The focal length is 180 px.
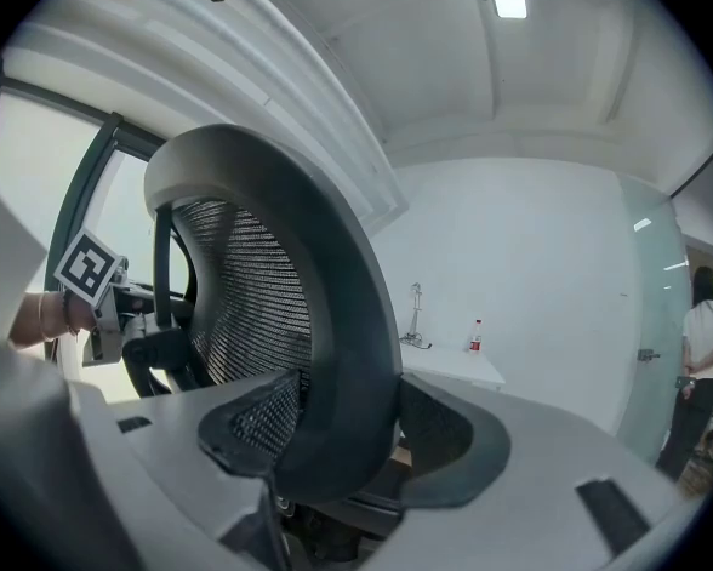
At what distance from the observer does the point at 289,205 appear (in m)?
0.081

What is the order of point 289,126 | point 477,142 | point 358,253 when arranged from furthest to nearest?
point 477,142 > point 289,126 > point 358,253

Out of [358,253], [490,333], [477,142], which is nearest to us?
[358,253]

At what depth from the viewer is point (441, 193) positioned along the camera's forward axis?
1.393 metres

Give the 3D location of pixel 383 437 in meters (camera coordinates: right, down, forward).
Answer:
(0.015, 0.082, 0.082)

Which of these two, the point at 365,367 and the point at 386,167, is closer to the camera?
the point at 365,367

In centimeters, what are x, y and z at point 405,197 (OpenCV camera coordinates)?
(40.9, -73.3, 141.5)

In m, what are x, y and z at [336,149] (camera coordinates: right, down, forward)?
(-0.118, -0.831, 0.971)

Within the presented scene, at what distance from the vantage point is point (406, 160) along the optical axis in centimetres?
162.5

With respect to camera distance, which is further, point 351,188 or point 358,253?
point 351,188

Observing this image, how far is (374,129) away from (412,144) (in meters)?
0.488

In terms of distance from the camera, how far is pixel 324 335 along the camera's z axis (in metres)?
0.090

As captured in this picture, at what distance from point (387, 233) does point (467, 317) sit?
948 millimetres

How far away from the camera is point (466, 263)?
1.229 meters

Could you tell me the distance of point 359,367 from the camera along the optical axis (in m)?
0.085

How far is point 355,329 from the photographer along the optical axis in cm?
8.5

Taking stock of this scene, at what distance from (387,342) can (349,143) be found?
122.6cm

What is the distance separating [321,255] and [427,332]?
4.500 ft

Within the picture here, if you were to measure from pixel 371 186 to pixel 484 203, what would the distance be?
2.952ft

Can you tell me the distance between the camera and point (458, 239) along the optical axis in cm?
128.1

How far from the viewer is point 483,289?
1147mm

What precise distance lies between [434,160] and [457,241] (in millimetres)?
871

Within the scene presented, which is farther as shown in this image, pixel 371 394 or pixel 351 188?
pixel 351 188
